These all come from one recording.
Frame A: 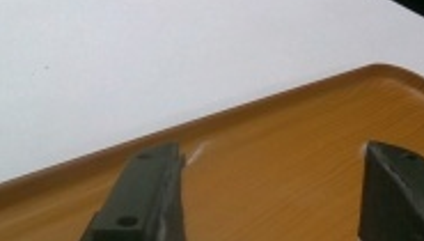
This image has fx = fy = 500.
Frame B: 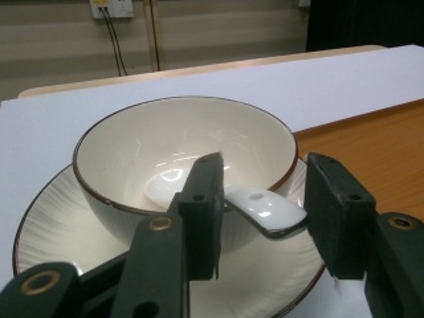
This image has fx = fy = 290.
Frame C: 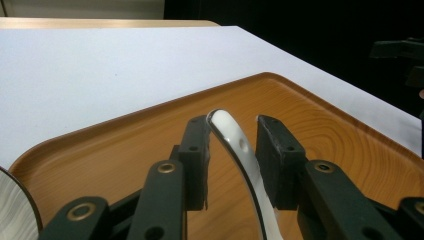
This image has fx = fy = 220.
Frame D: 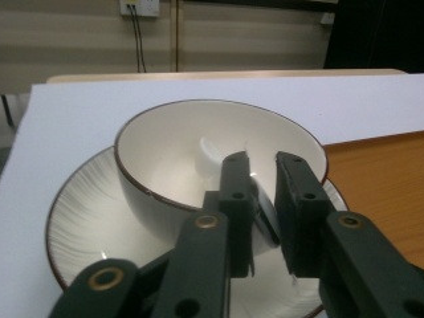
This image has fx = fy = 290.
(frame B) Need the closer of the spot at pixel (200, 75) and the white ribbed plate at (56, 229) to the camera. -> the white ribbed plate at (56, 229)
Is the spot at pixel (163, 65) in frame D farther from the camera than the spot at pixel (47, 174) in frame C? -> yes
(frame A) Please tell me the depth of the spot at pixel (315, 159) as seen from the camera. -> 27.0 centimetres
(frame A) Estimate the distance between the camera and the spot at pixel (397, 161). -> 9.2 centimetres
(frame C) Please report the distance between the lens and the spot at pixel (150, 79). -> 28.0 centimetres
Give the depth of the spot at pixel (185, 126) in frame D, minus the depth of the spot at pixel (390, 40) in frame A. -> -26.6 centimetres
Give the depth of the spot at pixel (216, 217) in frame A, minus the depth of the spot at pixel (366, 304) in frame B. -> 6.4 centimetres
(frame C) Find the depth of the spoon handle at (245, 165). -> 8.8 centimetres
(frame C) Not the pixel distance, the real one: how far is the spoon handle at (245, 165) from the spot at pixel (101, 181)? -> 11.5 centimetres
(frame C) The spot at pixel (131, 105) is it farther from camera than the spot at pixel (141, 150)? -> yes
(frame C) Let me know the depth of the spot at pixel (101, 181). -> 15.3 centimetres
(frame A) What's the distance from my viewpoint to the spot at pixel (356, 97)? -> 34.7 centimetres
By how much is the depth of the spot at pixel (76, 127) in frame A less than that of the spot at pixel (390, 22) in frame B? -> 93.5 centimetres
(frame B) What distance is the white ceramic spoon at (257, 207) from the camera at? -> 8.1 centimetres
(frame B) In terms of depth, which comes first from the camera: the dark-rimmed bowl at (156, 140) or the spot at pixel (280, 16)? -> the dark-rimmed bowl at (156, 140)
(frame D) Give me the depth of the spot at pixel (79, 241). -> 16.6 centimetres
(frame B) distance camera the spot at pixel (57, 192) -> 19.4 centimetres
